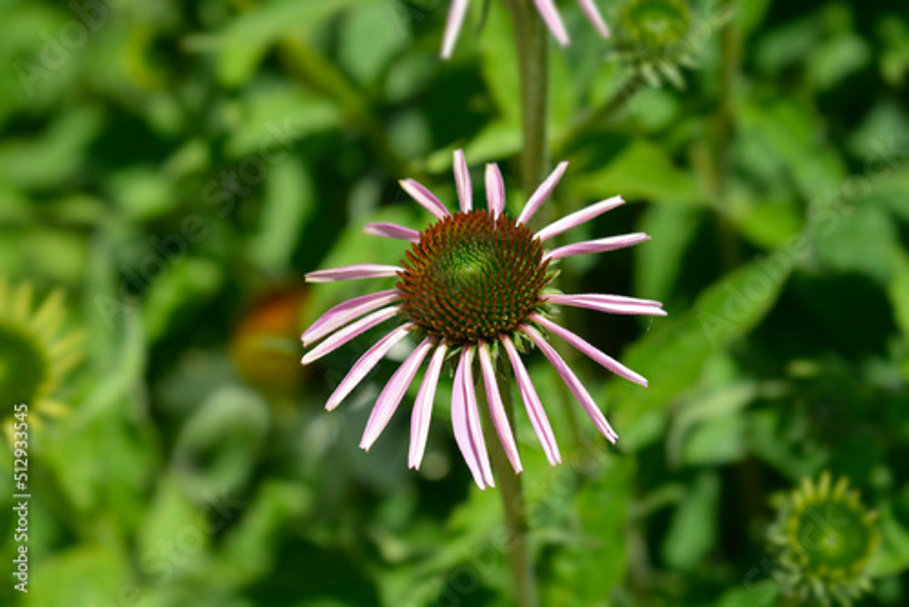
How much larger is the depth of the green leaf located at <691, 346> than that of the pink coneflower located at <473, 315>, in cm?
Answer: ~6.7 cm
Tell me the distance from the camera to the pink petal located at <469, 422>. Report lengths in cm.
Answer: ~30.0 cm
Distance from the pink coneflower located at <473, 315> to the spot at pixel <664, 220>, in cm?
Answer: ~16.0 cm
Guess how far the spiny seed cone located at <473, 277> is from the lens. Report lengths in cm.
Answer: ~31.4 cm
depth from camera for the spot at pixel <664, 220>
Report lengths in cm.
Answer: ~45.5 cm
